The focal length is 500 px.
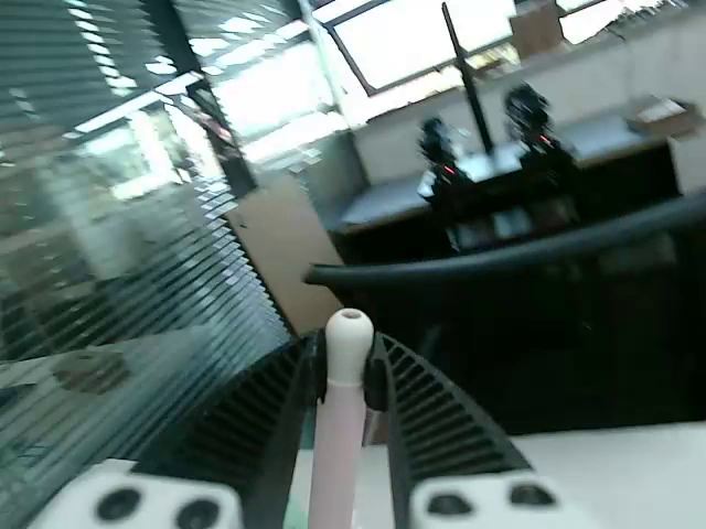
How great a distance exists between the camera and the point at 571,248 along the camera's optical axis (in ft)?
1.759

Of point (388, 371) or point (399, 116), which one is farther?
point (399, 116)

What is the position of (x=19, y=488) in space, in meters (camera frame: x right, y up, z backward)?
(-0.511, -0.332, -0.731)

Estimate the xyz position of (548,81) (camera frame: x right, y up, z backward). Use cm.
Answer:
(79.4, 79.1, -214.6)

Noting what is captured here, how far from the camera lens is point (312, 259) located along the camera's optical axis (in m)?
1.495

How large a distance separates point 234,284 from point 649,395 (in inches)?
37.95

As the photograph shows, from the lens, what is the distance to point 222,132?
4.655 feet

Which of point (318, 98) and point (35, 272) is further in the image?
point (318, 98)

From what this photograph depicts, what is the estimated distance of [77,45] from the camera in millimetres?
1043

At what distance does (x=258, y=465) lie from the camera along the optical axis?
0.085m

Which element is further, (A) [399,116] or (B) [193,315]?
(A) [399,116]

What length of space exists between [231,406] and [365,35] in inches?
88.83

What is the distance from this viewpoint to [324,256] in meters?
1.566

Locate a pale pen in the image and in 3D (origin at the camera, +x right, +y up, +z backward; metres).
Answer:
(345,425), at (-0.005, -0.044, -0.136)

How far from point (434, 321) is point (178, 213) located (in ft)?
2.484

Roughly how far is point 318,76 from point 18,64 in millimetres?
1378

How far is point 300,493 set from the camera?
0.587 meters

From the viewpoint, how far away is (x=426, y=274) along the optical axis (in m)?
0.575
